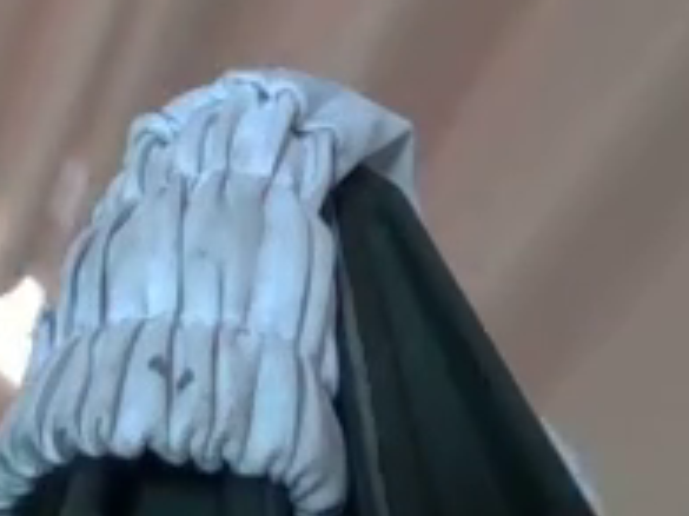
i need the depth for the surface at [648, 118]
Roughly is fine.
About 32in
I want to know how far the surface at [30, 129] is from the surface at [249, 5]. Roughly is fine.
About 11in
Depth check: is the surface at [30, 129] in front of the surface at [249, 5] from the camera's point of view? Return a boolean.
False
How far away does the surface at [305, 30] sit from the point where this was shot? Roughly is fine.
About 34in
Along the viewing direction, how far away is the surface at [93, 83]? Roughly is fine.
About 39in
Please report the distance between the lens and the surface at [47, 132]. Roughly is fine.
About 41in
How far is the surface at [503, 167] from me, looking through this camera? Roughly is fine.
About 34in
